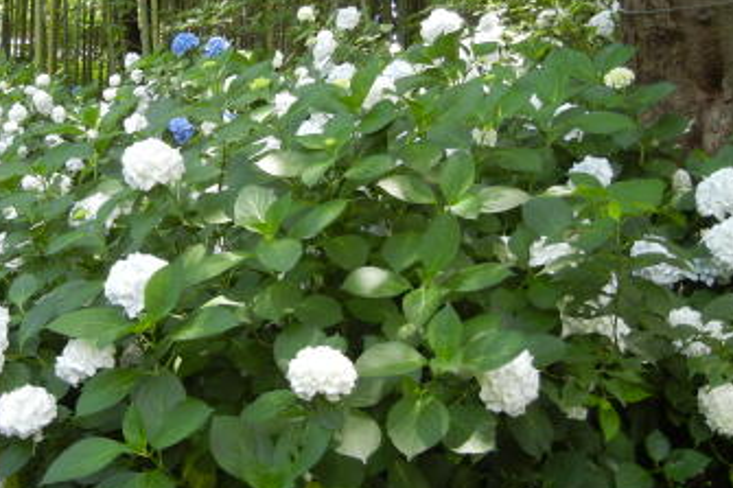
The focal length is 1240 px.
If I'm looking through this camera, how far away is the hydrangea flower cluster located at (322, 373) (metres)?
2.314m
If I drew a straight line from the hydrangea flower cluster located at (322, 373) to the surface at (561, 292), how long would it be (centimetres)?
68.3cm
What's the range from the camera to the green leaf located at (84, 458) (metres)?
2.356m
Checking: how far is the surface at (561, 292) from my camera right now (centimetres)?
269.6cm
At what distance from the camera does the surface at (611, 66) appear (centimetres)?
354.5cm
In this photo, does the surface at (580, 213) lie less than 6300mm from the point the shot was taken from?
yep
